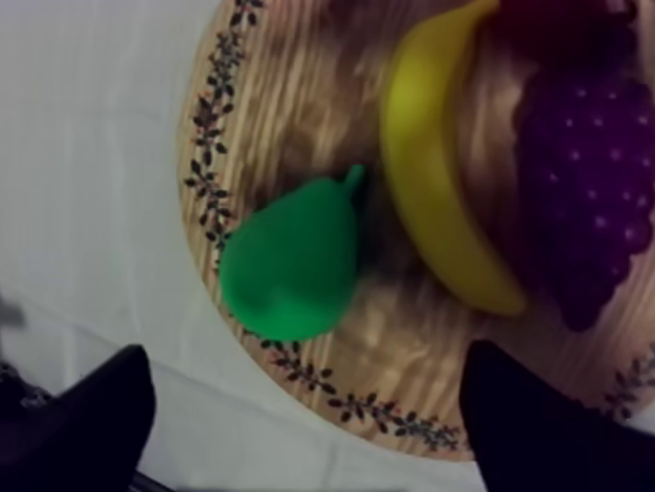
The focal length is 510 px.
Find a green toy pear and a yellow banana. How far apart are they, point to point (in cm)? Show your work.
Green toy pear: at (292, 262), depth: about 22.3 cm
Yellow banana: at (436, 196), depth: about 21.3 cm
Difference in the image plane: about 6.8 cm
Depth difference = 22.3 - 21.3 = 1.0 cm
Distance = sqrt(difference in the image plane^2 + depth difference^2) = sqrt(6.8^2 + 1.0^2) = 6.9 cm
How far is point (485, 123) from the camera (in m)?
0.229
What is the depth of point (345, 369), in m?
0.282
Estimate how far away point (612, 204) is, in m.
0.175
